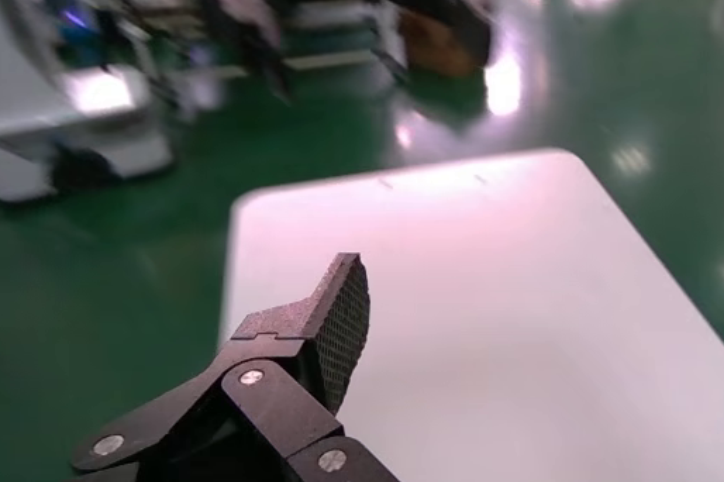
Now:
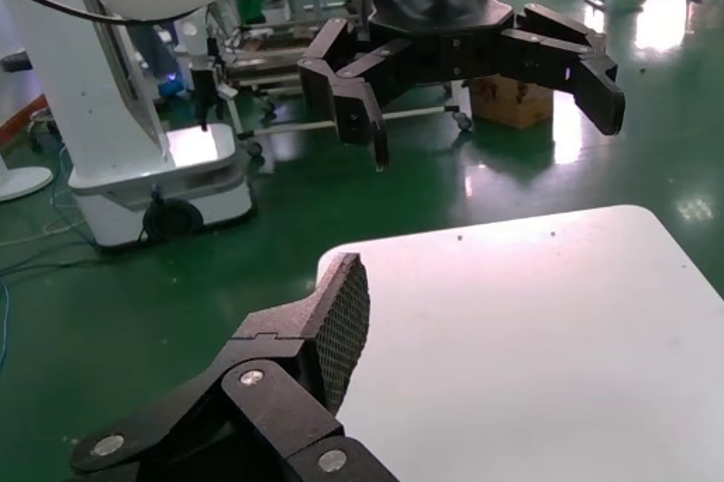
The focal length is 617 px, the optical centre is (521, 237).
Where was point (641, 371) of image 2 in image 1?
[570, 316]
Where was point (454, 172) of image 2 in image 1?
[385, 120]
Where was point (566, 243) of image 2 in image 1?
[498, 191]
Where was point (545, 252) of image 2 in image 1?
[476, 201]
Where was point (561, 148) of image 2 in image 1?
[494, 96]
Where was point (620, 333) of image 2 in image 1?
[550, 280]
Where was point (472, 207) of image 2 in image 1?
[402, 156]
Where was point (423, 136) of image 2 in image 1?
[352, 83]
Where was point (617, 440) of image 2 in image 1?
[545, 384]
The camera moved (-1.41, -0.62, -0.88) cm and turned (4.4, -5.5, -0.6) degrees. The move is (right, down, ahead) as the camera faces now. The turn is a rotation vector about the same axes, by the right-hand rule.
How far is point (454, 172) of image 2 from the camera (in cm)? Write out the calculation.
In image 1: (385, 120)
Lens distortion: small
With the camera's turn undone = (385, 120) rotated by (-4.4, 5.5, 0.6) degrees = (448, 169)
Parallax in x = 448 - 454 = -6 px, too small to triangulate
Depth by eye: about 223.4 cm
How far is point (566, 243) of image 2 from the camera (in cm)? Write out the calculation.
In image 1: (498, 191)
Lens distortion: small
With the camera's turn undone = (498, 191) rotated by (-4.4, 5.5, 0.6) degrees = (558, 239)
Parallax in x = 558 - 566 = -8 px, too small to triangulate
Depth by eye: about 90.0 cm
